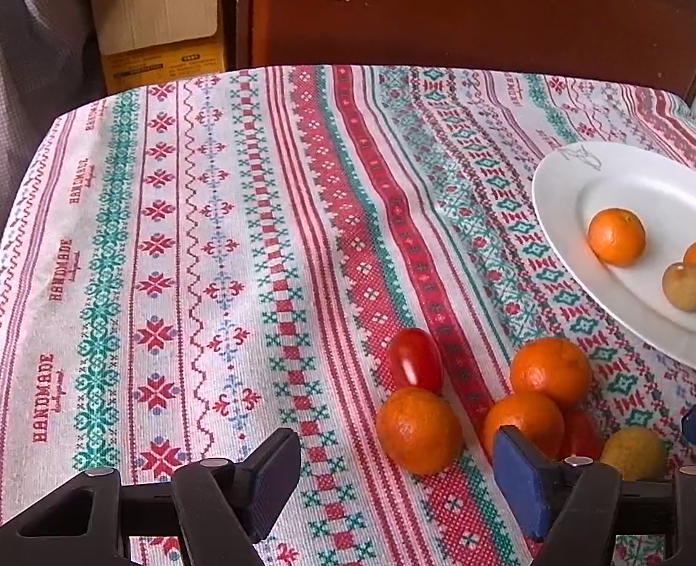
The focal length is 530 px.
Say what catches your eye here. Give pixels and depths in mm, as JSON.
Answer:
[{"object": "striped cloth", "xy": [228, 260], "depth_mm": 245}]

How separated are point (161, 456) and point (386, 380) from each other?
9.3cm

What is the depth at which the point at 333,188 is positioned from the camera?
0.29m

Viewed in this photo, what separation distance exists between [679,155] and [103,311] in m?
0.43

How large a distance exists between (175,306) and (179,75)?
1.189 ft

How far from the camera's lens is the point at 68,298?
8.65 inches

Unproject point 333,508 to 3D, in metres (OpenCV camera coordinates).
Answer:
(-0.006, 0.077, 0.168)

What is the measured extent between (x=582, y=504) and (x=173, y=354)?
0.17 metres

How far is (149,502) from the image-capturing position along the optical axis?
0.09 m

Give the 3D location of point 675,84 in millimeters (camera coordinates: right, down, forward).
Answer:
(326, -209, 433)

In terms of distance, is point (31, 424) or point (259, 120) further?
point (259, 120)

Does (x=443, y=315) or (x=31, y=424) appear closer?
(x=31, y=424)

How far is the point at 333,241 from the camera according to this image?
25.2cm

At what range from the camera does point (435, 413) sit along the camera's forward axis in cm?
16.6

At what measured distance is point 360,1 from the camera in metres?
0.35

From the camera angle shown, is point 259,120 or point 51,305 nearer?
point 51,305

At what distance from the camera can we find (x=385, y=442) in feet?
0.56

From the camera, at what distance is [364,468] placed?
0.593 feet
